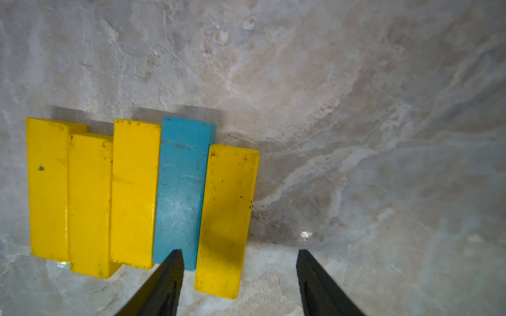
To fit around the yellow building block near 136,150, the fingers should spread 28 mm.
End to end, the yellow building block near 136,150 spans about 88 mm.
